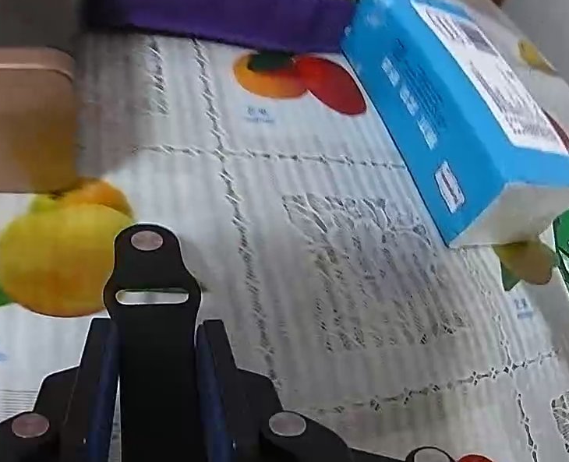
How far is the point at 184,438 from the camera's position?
3.99 inches

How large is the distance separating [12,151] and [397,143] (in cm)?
19.8

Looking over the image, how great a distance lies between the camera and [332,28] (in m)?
0.282

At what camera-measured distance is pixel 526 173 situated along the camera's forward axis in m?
0.199

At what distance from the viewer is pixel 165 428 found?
0.333 ft

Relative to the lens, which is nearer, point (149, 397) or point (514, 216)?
point (149, 397)

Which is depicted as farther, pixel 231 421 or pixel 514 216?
pixel 514 216

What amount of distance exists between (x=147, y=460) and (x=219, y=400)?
32mm

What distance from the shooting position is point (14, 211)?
0.519 feet

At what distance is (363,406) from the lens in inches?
6.63

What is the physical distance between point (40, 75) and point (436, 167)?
7.29 inches

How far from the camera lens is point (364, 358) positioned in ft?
0.589

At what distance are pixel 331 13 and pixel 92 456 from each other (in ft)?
0.901

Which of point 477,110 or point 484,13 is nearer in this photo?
point 477,110

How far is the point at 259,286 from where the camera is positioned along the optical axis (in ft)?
0.590

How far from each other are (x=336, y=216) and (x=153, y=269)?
11.0cm

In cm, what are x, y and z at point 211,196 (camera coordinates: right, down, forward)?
(-3.0, -1.4, 19.7)

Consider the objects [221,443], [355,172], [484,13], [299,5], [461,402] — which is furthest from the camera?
[484,13]

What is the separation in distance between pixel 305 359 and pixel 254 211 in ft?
0.215

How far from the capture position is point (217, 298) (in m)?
0.170

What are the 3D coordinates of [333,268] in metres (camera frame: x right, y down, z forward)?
(0.021, 0.015, 0.198)

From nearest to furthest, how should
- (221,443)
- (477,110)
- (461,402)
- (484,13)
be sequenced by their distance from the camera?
(221,443)
(461,402)
(477,110)
(484,13)

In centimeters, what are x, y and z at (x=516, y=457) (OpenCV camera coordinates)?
(11.0, 9.8, 17.9)
